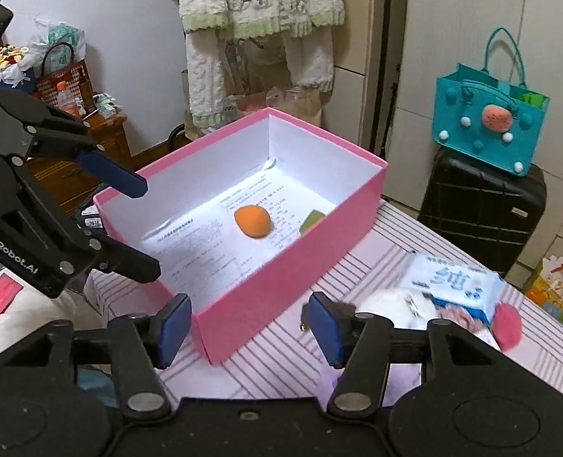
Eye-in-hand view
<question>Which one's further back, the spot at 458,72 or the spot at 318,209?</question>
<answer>The spot at 458,72.</answer>
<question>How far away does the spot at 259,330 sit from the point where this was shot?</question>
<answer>About 361mm.</answer>
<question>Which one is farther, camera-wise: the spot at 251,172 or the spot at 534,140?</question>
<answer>The spot at 534,140.</answer>
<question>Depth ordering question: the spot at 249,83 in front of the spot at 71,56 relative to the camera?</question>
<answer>No.</answer>
